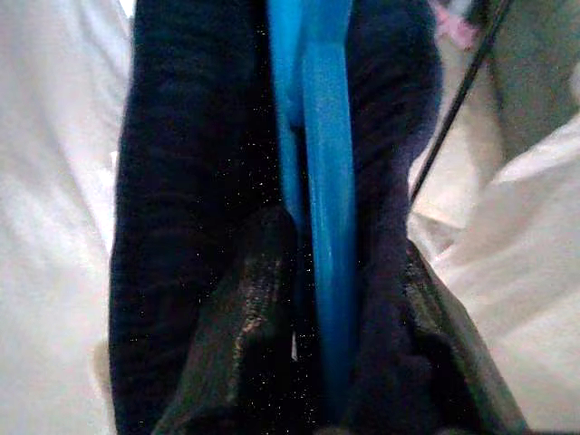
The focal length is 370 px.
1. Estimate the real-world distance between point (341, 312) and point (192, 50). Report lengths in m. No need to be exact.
0.09 metres.
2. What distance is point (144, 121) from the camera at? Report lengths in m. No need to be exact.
0.10 metres.
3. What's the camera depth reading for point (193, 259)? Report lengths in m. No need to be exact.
0.10 metres.
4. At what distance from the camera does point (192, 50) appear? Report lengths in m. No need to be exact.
0.11 metres.
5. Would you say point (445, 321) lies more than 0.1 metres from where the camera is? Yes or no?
No.
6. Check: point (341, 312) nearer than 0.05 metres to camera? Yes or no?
No.
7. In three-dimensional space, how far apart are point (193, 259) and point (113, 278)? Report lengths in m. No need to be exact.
0.02 metres.
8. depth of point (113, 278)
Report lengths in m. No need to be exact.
0.10 metres.
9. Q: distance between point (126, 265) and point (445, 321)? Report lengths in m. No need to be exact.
0.08 metres.
